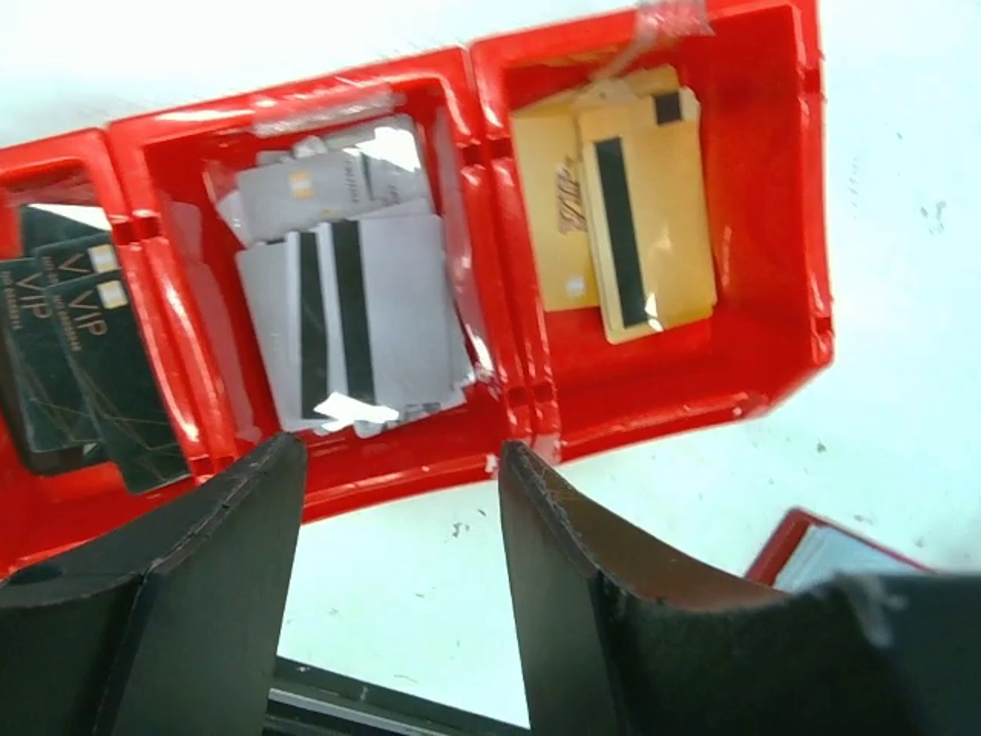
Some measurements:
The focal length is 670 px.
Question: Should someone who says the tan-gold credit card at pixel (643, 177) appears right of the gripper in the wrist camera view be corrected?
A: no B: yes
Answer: A

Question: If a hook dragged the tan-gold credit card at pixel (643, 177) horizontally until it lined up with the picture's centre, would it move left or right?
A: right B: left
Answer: B

